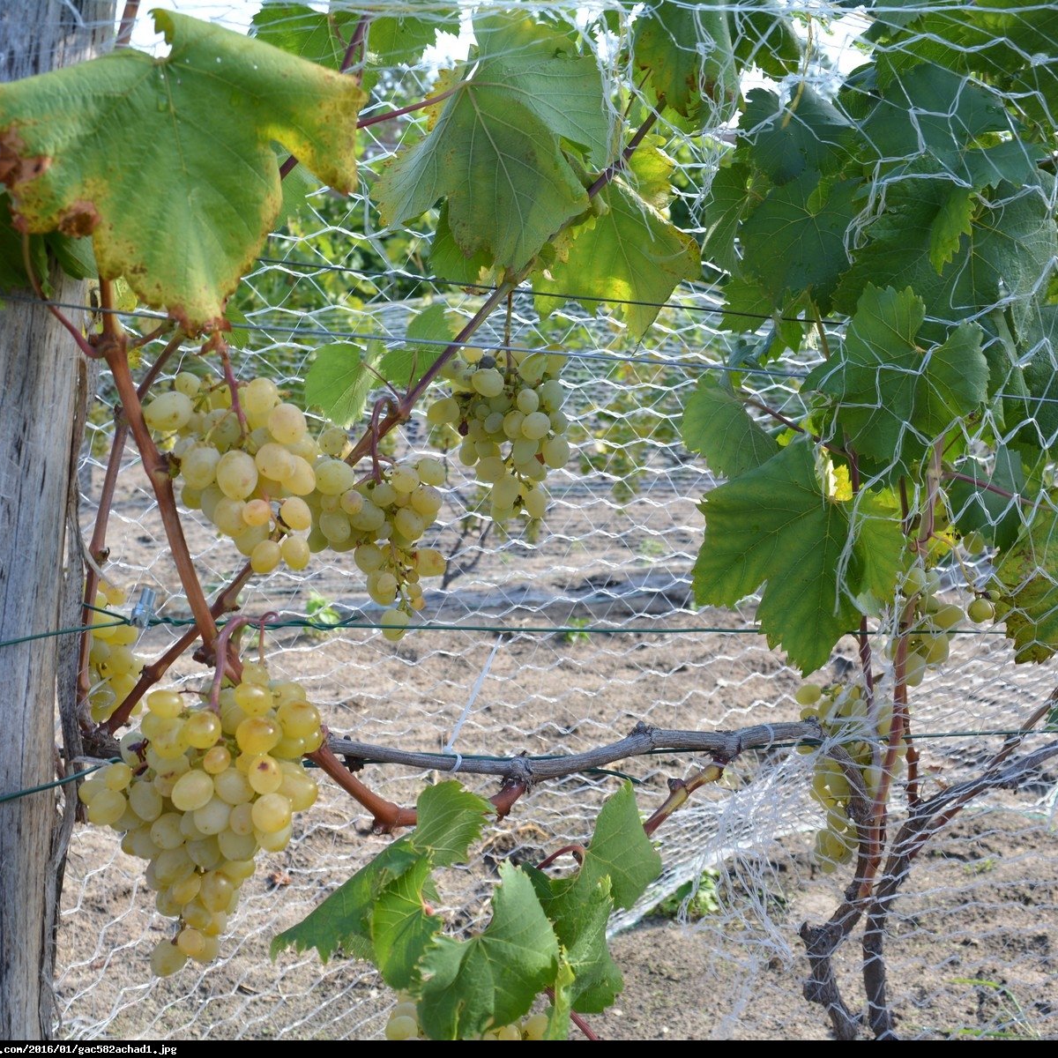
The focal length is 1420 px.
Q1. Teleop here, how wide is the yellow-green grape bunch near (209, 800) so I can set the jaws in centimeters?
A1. 9.9

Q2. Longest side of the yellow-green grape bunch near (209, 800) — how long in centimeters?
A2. 16.5

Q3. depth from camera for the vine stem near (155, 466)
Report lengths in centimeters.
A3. 73.7

